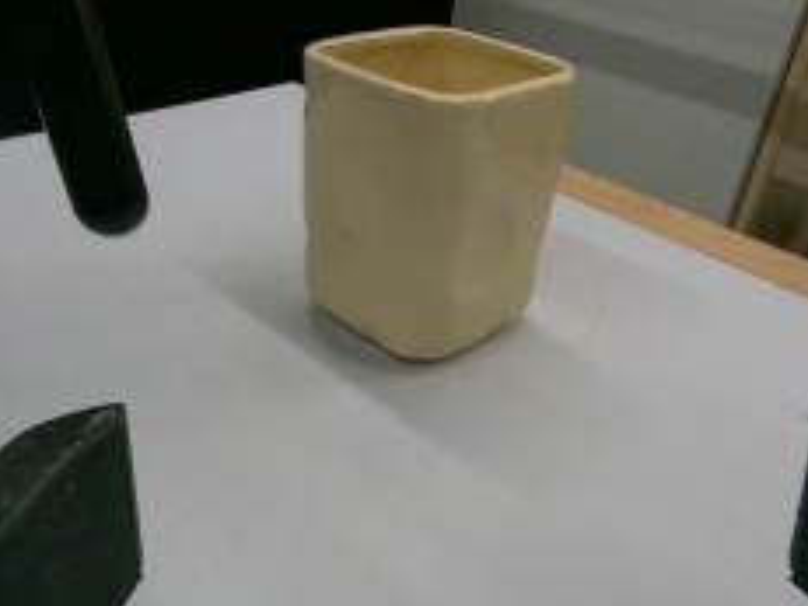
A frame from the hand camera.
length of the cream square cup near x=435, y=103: 13.9 centimetres
